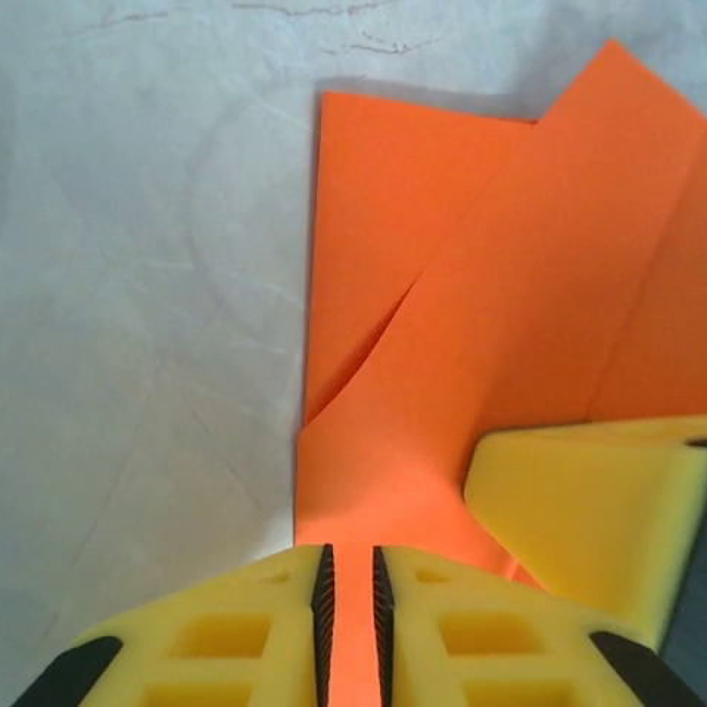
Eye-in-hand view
Align with the creased bright orange paper sheet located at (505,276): left or right?
right
Along the gripper's pointing direction, how far is the fingertip plane from the creased bright orange paper sheet, in cm?
around 3.3 cm
